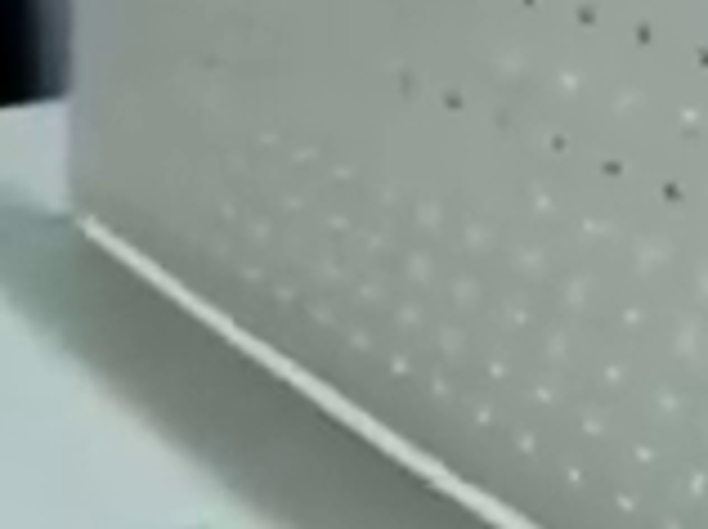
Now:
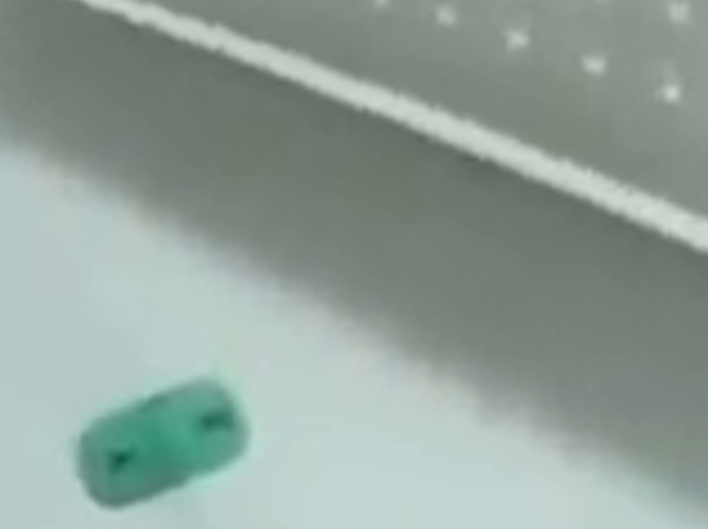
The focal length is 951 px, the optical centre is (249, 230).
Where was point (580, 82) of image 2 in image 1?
[471, 421]
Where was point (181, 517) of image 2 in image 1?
out of view
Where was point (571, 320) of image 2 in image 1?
out of view
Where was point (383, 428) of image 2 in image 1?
out of view
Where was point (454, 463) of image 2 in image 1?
out of view
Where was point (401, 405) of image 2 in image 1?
out of view
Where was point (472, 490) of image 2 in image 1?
out of view
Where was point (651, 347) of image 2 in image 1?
out of view
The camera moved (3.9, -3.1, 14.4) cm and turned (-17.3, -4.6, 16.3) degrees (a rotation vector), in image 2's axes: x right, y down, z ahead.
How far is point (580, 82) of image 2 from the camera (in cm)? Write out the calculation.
In image 1: (471, 421)
Lens distortion: too large to triangulate
Depth ≈ 26.3 cm
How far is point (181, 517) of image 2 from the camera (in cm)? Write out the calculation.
In image 1: out of view, so can't triangulate
Depth ≈ 23.2 cm
